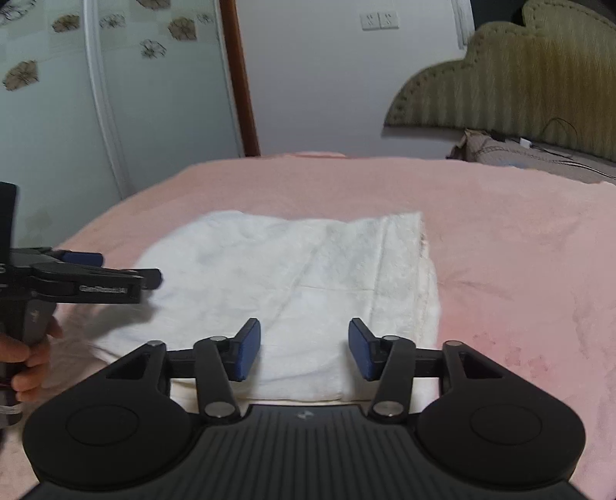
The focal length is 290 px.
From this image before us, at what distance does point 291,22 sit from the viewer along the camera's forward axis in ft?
3.88

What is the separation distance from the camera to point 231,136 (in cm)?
158.8

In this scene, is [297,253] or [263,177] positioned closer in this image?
[297,253]

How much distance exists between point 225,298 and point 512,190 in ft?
1.62

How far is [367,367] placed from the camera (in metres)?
0.10

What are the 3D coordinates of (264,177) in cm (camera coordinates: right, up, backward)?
(-9.8, 18.3, -60.5)

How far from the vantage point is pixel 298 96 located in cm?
142.0

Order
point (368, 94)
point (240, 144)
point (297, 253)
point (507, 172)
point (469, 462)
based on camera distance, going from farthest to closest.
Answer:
1. point (240, 144)
2. point (368, 94)
3. point (507, 172)
4. point (297, 253)
5. point (469, 462)

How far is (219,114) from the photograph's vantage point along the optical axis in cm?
146.7

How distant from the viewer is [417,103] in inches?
43.83

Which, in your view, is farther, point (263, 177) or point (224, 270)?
point (263, 177)

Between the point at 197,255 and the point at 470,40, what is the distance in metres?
1.39

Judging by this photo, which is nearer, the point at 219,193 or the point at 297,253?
the point at 297,253

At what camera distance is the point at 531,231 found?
0.31m

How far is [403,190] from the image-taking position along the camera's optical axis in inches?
18.00

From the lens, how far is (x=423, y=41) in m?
0.96

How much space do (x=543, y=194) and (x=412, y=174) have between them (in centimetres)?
26.4

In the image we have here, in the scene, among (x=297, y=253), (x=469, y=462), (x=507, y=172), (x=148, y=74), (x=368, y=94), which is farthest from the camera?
(x=368, y=94)

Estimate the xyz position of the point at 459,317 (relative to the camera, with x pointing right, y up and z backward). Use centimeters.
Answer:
(13.1, -4.8, -22.4)

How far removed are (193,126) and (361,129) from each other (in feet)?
2.86

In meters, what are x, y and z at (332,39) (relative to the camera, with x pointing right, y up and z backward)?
(0.118, 1.144, -1.159)

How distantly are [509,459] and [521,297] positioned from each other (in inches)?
9.96

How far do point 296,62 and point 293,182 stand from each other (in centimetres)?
121.1
